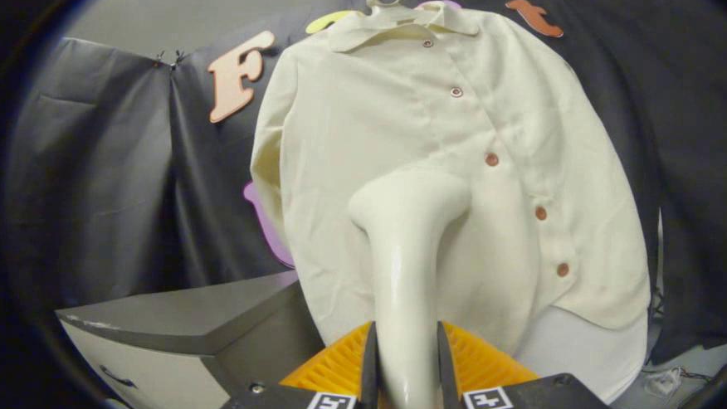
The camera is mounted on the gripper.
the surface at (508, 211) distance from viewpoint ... 24.8 centimeters
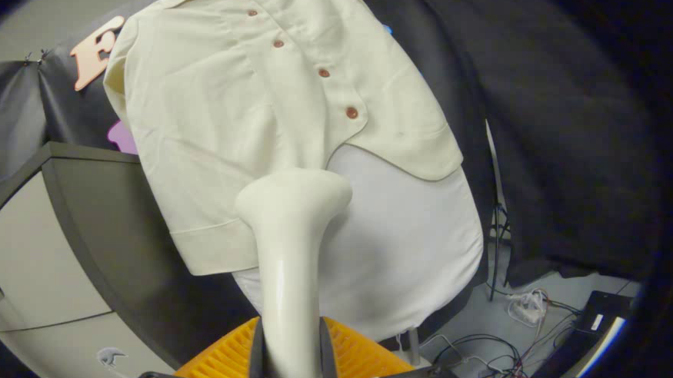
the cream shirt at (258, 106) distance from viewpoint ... 28.0 centimeters
